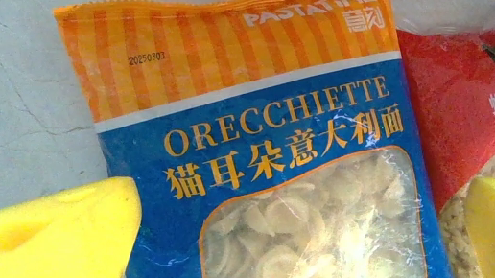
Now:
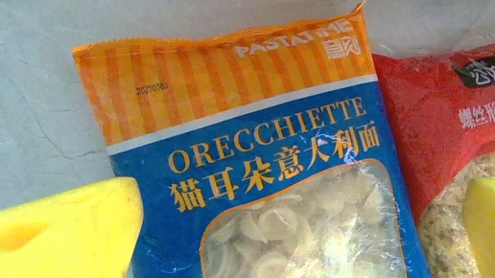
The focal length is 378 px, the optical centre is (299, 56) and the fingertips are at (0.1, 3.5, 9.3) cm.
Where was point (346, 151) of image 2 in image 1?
[367, 137]
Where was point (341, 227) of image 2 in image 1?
[358, 220]
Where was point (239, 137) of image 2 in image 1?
[246, 117]
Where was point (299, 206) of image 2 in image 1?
[312, 197]
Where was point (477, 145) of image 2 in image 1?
out of view
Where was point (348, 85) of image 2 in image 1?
[370, 62]
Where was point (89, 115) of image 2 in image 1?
[75, 87]
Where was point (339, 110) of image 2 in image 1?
[359, 90]
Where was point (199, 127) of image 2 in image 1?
[200, 105]
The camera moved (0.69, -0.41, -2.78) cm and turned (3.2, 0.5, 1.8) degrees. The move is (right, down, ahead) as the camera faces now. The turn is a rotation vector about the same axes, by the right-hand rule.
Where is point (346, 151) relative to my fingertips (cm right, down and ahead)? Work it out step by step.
Same point in image 1: (367, 137)
Lens distortion: small
With the camera's turn undone = (367, 137) rotated by (-3.2, -0.5, -1.8) degrees = (367, 157)
Parallax in x = 367 − 346 = 21 px
Pixels from centre = 367 − 299 = 68 px
Depth = (focal length × move right − pixels from centre × move ahead) ÷ parallax = (378 × 0.69 − 68 × (-2.78)) ÷ 21 = (260.82 − (-189.04)) ÷ 21 = 449.86 ÷ 21 = 21.4 cm
Right of the camera = (x − centre x) × depth ÷ focal length = (346 − 299) × 21.4 ÷ 378 = 2.7 cm
Down from the camera = (y − centre y) × depth ÷ focal length = (151 − 56) × 21.4 ÷ 378 = 5.4 cm
Offset = (right, down, depth) − fingertips = (2.7, 5.4, 21.4) − (0.1, 3.5, 9.3) = (2.6, 1.9, 12.1) cm
Would the fingertips close on that exact spot? no
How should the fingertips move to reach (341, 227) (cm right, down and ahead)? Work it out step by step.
Same point in image 1: (358, 220)
Lens distortion: small
With the camera's turn undone = (358, 220) rotated by (-3.2, -0.5, -1.8) degrees = (362, 244)
Parallax in x = 362 − 341 = 21 px
Pixels from centre = 362 − 299 = 63 px
Depth = (focal length × move right − pixels from centre × move ahead) ÷ parallax = (378 × 0.69 − 63 × (-2.78)) ÷ 21 = (260.82 − (-175.14)) ÷ 21 = 435.96 ÷ 21 = 20.8 cm
Right of the camera = (x − centre x) × depth ÷ focal length = (341 − 299) × 20.8 ÷ 378 = 2.3 cm
Down from the camera = (y − centre y) × depth ÷ focal length = (227 − 56) × 20.8 ÷ 378 = 9.4 cm
Offset = (right, down, depth) − fingertips = (2.3, 9.4, 20.8) − (0.1, 3.5, 9.3) = (2.2, 5.9, 11.5) cm
Would the fingertips close on that exact spot? no
